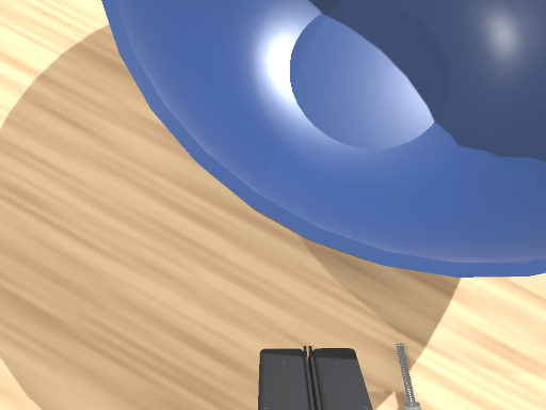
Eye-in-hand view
Judging by the wrist camera, the tool tip reaches alignment with pixel (x=542, y=164) by moving up.
Only counting the approach direction, the bowl located at (x=362, y=119) is forward of the fingertip plane by 81 mm.
The gripper's remaining advance to be level with the bolt located at (x=406, y=380) is 29 mm.
For a straight-on approach to the bowl located at (x=362, y=119), shift the end effector 29 mm to the right and 53 mm up.
Centering the claw on the bolt located at (x=406, y=380) means moving it 41 mm to the right and 35 mm down.
Relative to the fingertips, the closer of pixel (x=212, y=316) and pixel (x=3, y=227) is pixel (x=212, y=316).
